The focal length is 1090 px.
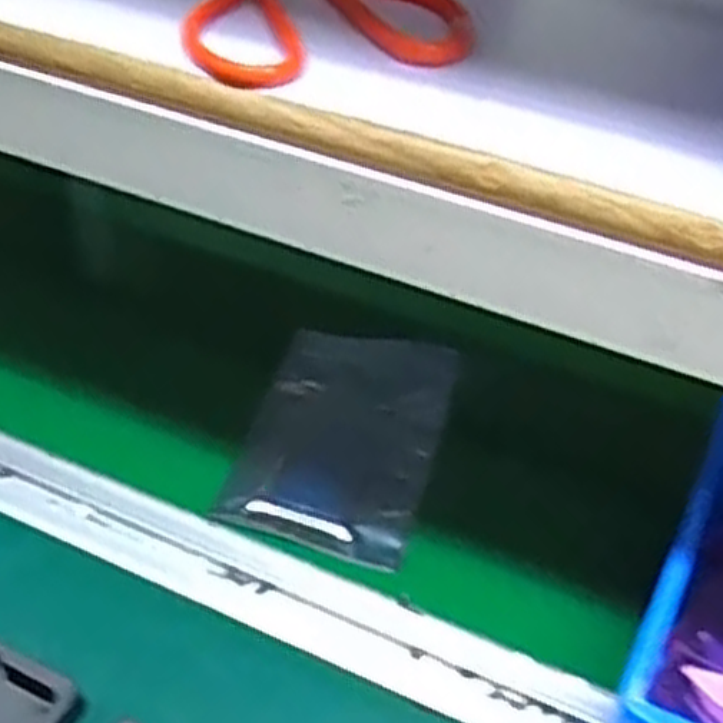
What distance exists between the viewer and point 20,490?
524 millimetres

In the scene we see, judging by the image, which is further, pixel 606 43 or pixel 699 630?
pixel 606 43

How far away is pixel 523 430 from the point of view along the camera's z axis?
61.1cm

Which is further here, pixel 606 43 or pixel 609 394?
pixel 609 394

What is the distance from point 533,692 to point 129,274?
53.3 cm

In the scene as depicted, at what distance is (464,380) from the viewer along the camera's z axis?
23.30 inches

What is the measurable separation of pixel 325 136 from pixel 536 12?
222 millimetres

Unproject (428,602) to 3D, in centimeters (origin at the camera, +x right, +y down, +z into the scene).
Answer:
(3.0, 10.8, 49.6)

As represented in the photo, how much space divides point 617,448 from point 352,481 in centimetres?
18.4

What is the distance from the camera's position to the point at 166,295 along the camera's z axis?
88.7 cm

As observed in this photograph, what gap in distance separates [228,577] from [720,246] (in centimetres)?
27.5

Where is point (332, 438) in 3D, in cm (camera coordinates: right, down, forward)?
(-1.5, 3.9, 55.3)

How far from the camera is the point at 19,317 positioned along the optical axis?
0.905 m

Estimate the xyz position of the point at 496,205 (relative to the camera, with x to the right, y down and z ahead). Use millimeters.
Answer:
(41, -48, 336)

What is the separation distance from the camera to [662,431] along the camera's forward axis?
0.653 m

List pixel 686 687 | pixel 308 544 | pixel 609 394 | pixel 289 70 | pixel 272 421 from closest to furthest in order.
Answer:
pixel 289 70, pixel 686 687, pixel 308 544, pixel 272 421, pixel 609 394

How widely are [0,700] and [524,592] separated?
0.803ft

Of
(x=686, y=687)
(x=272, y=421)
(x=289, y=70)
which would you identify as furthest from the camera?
(x=272, y=421)

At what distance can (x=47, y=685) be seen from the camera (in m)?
0.425

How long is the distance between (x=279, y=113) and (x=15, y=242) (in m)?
0.554

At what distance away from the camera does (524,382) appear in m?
0.616

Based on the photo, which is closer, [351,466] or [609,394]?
[351,466]

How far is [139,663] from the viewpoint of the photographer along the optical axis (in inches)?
18.83
